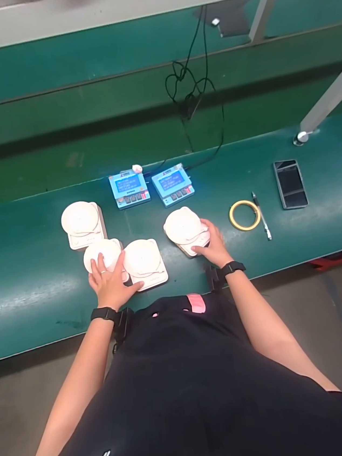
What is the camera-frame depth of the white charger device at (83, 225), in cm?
62.3
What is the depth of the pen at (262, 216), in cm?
65.2
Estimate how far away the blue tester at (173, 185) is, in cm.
64.2
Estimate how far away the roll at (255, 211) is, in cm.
65.1
